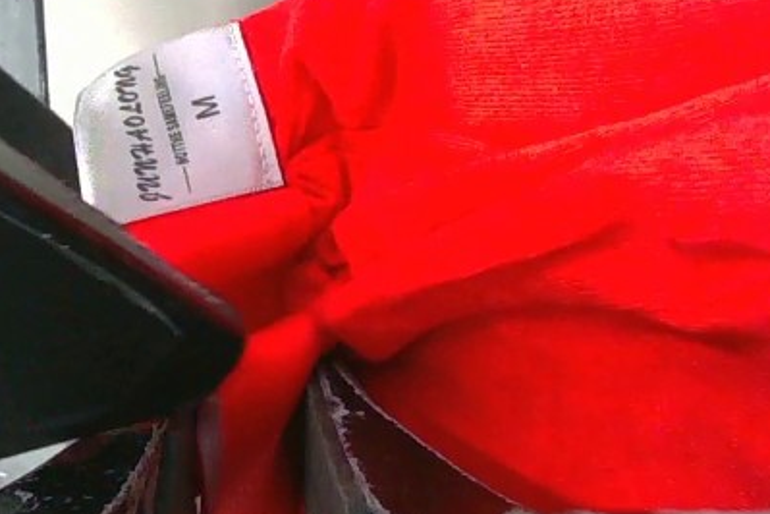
Input: From the middle of the image, which direction, right or left, should a sideways sweep go so that it reaches the border having never met the red cloth at pixel (579, 209)?
Output: Left
Input: If the two vertical halves of the frame changed places, would the part of the red cloth at pixel (579, 209) be found to the right of the centre line?
Output: No
